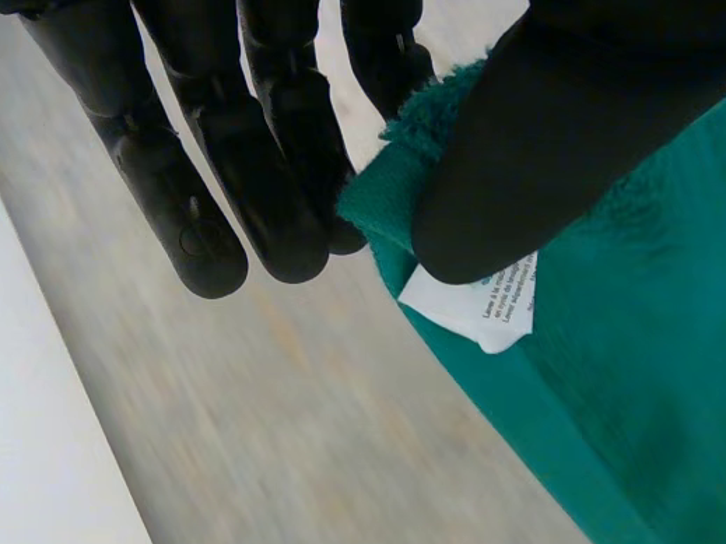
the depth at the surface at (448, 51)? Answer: 0.680 m
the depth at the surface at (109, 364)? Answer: 0.618 m
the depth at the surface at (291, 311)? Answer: 0.599 m
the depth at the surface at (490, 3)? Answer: 0.693 m
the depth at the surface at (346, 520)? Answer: 0.516 m
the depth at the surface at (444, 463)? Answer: 0.518 m
